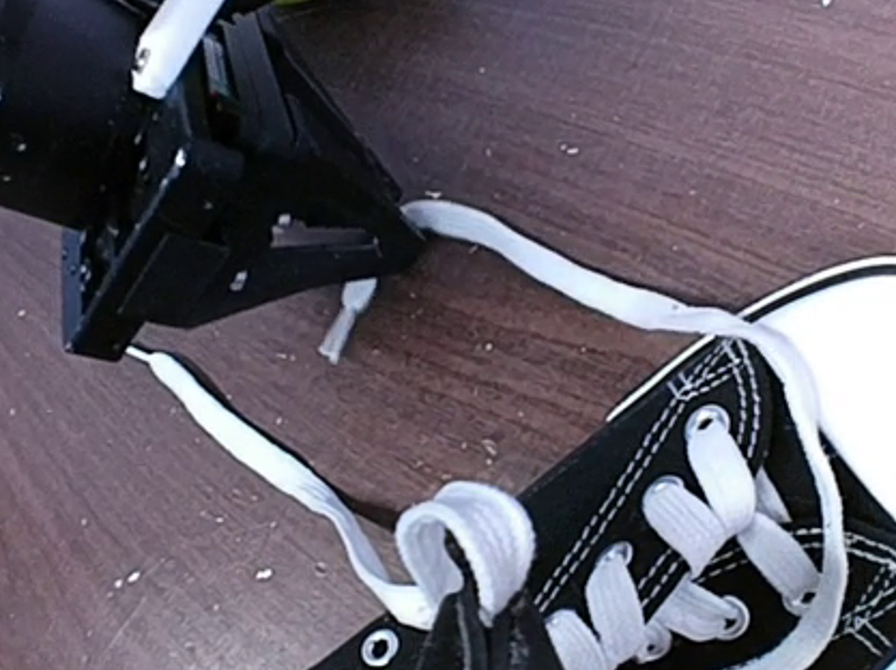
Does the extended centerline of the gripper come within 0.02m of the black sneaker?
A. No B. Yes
A.

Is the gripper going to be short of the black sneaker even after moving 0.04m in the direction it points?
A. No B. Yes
A.

